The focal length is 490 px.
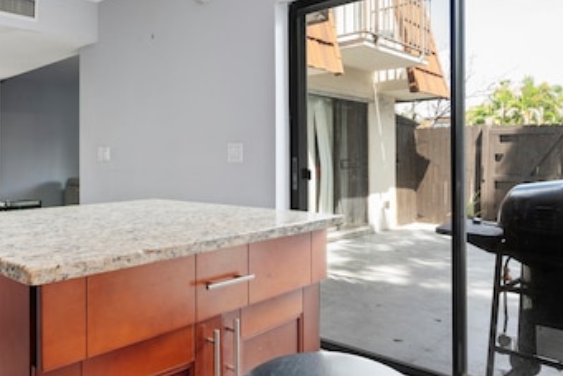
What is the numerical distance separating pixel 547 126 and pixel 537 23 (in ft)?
1.49

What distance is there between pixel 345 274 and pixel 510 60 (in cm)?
146

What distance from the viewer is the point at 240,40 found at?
10.2 feet

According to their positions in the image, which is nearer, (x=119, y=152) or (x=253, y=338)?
(x=253, y=338)

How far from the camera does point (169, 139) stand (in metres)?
3.58

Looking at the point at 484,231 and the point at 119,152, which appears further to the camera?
the point at 119,152

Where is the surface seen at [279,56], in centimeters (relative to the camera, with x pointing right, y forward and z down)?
(-3, 299, -80)

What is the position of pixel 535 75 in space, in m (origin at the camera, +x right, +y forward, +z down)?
(1.09, 2.35, -0.50)

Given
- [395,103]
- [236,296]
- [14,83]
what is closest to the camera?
[236,296]

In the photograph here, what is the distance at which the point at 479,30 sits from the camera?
2454 millimetres

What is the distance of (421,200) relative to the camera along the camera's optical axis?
268 centimetres

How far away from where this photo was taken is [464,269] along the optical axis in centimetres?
253

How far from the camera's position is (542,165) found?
2.36 metres

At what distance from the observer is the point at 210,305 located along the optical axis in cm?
116

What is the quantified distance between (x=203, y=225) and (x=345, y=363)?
0.50 m

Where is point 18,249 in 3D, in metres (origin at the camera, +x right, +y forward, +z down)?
(-0.54, 0.93, 0.13)

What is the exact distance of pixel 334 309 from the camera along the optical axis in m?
3.09

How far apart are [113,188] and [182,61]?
52.2 inches

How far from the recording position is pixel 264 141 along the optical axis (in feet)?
9.96

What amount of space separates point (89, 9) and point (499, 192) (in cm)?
345

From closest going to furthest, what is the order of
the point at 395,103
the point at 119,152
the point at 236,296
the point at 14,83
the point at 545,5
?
the point at 236,296, the point at 545,5, the point at 395,103, the point at 119,152, the point at 14,83

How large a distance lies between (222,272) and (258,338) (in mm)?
278
